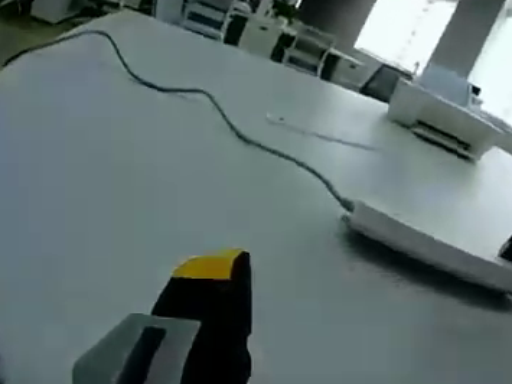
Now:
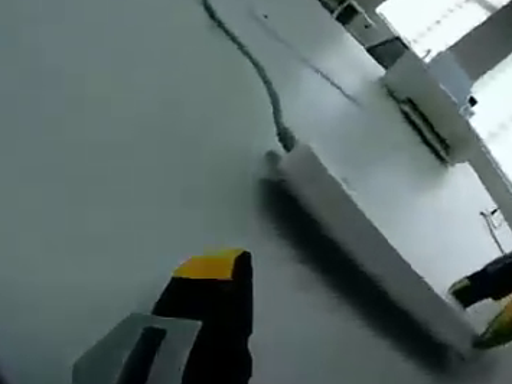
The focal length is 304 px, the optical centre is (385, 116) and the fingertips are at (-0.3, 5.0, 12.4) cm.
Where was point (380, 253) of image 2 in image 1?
[435, 248]
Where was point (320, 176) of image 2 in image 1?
[381, 217]
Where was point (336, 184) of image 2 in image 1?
[393, 218]
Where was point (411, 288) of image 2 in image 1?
[465, 262]
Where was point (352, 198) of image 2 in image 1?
[406, 224]
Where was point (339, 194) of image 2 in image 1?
[396, 223]
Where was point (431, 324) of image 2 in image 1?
[486, 280]
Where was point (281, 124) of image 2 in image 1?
[340, 197]
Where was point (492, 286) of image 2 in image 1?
out of view
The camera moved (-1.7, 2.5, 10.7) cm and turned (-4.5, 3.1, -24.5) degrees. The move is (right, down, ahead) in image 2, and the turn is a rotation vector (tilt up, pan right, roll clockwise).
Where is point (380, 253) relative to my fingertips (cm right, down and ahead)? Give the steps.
Same point in image 1: (435, 248)
Lens distortion: too large to triangulate
Estimated depth: about 17.9 cm
Right of the camera: about -0.3 cm
Down from the camera: about 8.7 cm
From the fingertips = (right, down, depth) - fingertips = (-0.3, 8.7, 17.9) - (-0.3, 5.0, 12.4) = (0.0, 3.7, 5.5) cm
Between the fingers? no
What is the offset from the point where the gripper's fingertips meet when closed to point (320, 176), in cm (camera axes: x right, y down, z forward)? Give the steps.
Same point in image 1: (381, 217)
Lens distortion: small
With the camera's turn undone = (381, 217) rotated by (4.5, -3.1, 24.5) degrees = (329, 178)
Shift in x = 329 - 320 = 9 px, too small to triangulate
Estimated depth: about 17.8 cm
Right of the camera: about -3.9 cm
Down from the camera: about 3.7 cm
From the fingertips = (right, down, depth) - fingertips = (-3.9, 3.7, 17.8) - (-0.3, 5.0, 12.4) = (-3.6, -1.3, 5.4) cm
Between the fingers? no
